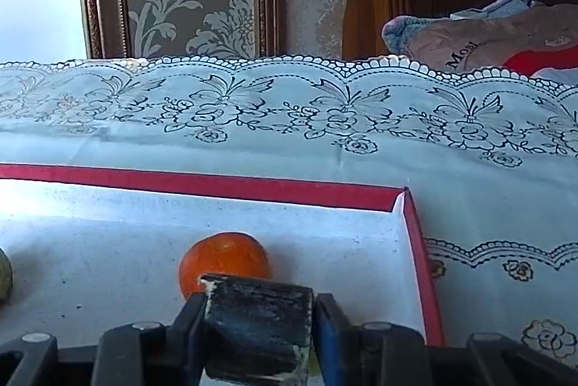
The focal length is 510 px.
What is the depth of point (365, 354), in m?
0.096
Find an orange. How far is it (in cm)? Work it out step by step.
Position in the image: (237, 254)
Edges: (178, 271), (265, 251)
Size in the image = sqrt((265 - 178)**2 + (271 - 251)**2) = 89 px
Actual size ~ 4.2 cm
Depth = focal length * actual size / size in the image = 510 * 4.2 / 89 = 24.1 cm
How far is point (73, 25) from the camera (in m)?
0.861
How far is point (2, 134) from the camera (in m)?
0.435
